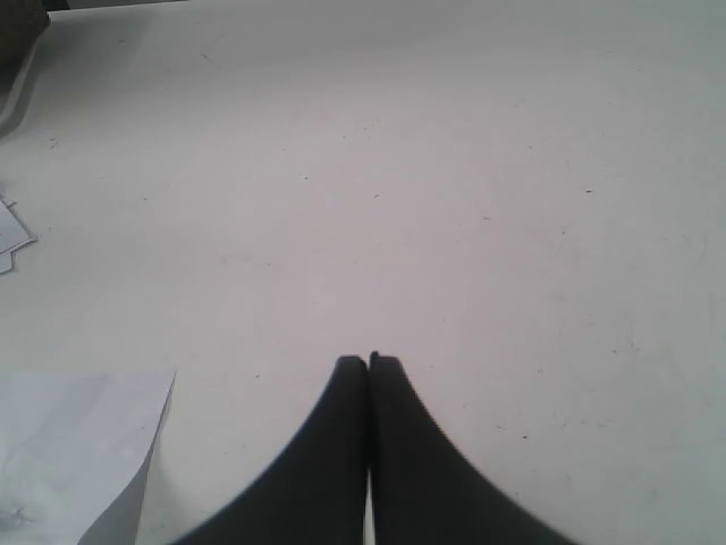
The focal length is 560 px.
[INFO] distance point [338, 178] to point [170, 299] (centimeters): 14.1
[INFO] 3D dist point [229, 152] to point [600, 451] (centimeters): 31.3
[INFO] point [229, 152] compared to point [600, 451], nearer: point [600, 451]
[INFO] point [542, 299] camera range (centimeters): 29.6
[INFO] lens-to-point [338, 178] distance (centimeters): 38.8
[INFO] distance from camera to point [538, 166] (centimeters): 38.5
[INFO] distance camera to point [170, 299] (centimeters): 31.2
[INFO] point [191, 227] camera range (centimeters): 35.7
